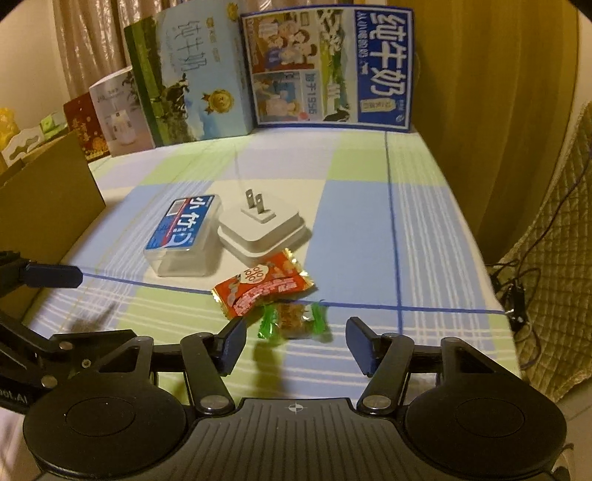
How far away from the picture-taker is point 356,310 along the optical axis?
0.192 m

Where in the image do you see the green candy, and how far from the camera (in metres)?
(294, 320), 0.177 metres

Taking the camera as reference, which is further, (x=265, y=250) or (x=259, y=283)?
(x=265, y=250)

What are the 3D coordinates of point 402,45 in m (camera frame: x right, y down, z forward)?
(0.167, -0.329, 0.314)

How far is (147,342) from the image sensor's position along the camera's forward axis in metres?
0.081

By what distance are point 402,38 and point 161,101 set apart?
17.01 inches

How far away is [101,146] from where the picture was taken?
0.496 meters

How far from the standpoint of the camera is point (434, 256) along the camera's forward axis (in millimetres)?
219

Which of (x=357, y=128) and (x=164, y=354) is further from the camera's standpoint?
(x=357, y=128)

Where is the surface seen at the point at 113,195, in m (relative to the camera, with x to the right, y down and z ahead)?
(-0.291, -0.096, 0.365)

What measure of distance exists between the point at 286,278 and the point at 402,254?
102 millimetres

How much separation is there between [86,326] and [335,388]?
222 millimetres

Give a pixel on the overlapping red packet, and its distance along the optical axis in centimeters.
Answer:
(265,285), 19.6 centimeters

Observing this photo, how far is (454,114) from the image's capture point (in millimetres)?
459

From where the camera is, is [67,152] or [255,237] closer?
[255,237]

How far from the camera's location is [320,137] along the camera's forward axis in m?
0.421

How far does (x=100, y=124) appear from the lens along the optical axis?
460mm

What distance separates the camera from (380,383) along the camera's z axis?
0.065m

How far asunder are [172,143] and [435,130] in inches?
21.44
